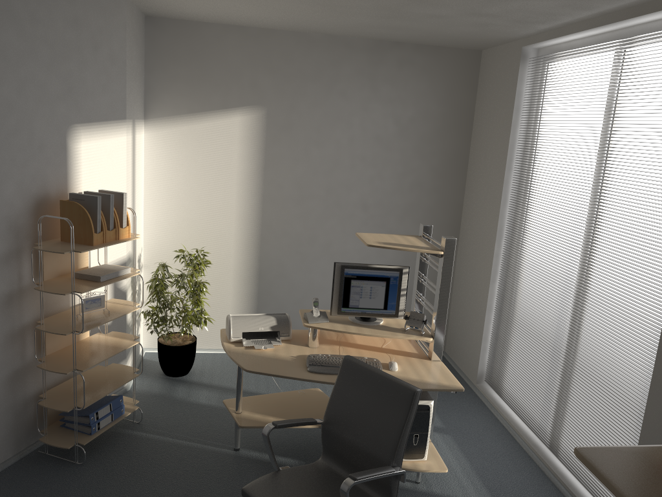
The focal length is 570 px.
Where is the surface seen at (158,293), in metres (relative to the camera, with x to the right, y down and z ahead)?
(-1.42, 0.37, 4.72)

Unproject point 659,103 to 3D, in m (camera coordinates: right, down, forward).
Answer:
(1.88, -0.83, 3.28)

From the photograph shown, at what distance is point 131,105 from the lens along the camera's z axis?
4385mm

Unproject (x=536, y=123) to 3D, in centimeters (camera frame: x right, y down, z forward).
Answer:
(157, -96, 439)

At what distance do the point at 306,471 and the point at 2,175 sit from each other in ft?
7.72

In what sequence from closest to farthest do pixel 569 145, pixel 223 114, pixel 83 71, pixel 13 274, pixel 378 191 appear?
pixel 13 274 → pixel 83 71 → pixel 569 145 → pixel 223 114 → pixel 378 191

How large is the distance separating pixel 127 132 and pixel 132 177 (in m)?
0.42

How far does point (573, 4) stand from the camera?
3.30 metres

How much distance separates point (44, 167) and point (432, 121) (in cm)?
334

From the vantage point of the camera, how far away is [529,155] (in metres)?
4.67

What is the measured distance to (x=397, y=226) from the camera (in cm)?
554

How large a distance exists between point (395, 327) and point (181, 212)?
237cm

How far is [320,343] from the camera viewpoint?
3.96 m

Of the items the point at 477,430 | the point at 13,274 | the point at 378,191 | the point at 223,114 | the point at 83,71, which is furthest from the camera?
the point at 378,191

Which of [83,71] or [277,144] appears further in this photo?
[277,144]

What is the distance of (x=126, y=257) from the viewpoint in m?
4.43

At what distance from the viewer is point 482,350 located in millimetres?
5069

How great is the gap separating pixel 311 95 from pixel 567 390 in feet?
10.5

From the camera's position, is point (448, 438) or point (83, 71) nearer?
point (83, 71)

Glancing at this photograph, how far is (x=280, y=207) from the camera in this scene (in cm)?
532

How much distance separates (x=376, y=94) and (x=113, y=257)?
2.69 meters

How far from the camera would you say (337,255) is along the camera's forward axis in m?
5.51
